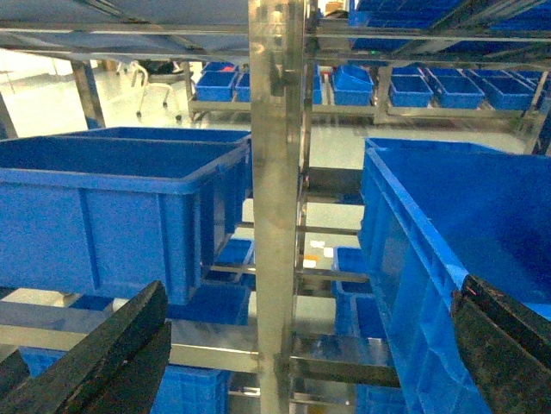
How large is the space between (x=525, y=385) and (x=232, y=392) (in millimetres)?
813

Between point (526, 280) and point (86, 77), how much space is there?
114.8cm

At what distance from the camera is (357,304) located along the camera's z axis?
859 millimetres

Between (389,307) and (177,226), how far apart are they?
0.885ft

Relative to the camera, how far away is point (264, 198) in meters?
0.296

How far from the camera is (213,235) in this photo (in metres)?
0.531

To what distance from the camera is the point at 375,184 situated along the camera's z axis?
52.2cm

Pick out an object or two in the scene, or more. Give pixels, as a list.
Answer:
- steel post (275, 172)

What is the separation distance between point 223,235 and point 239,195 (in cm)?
14.2

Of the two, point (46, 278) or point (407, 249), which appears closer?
point (407, 249)

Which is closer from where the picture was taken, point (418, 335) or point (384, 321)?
point (418, 335)

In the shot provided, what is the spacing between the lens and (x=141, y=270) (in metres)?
0.446

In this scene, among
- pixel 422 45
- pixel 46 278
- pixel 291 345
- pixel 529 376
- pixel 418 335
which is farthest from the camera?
pixel 422 45

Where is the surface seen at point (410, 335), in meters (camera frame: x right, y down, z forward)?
(0.122, 0.117, 0.334)

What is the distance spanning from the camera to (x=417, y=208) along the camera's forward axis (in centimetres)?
36.1

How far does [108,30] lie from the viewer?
0.491 meters

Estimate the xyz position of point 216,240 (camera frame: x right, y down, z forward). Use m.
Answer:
(-0.108, 0.041, 0.563)

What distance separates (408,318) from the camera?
343mm
